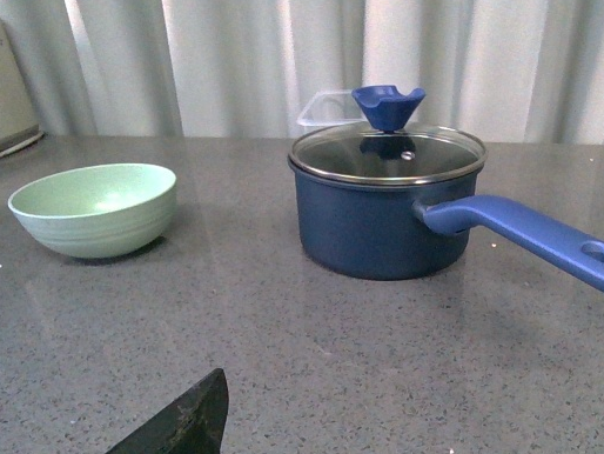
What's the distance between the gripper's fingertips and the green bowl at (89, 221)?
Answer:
I'd put it at 365 mm.
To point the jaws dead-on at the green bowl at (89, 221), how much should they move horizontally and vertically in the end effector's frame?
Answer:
You'd move 234 mm to the left and 78 mm down.
